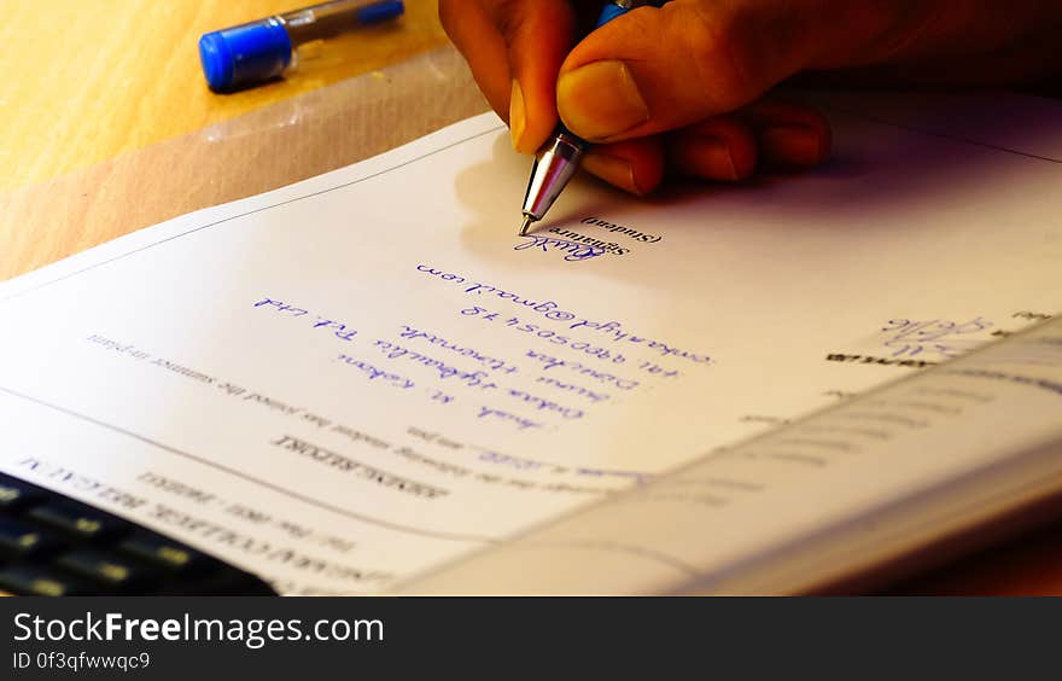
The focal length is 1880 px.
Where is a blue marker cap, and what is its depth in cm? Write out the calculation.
Pixel: (245, 54)
Endpoints: (203, 68), (290, 40)
Span in pixels = sqrt((290 - 203)^2 + (68 - 40)^2) = 91 px
True span: about 1.7 cm
Depth = focal length * true span / span in pixels = 1880 * 1.7 / 91 = 35.1 cm
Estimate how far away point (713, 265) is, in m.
0.270
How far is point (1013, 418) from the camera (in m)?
0.208
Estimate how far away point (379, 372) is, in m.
0.240
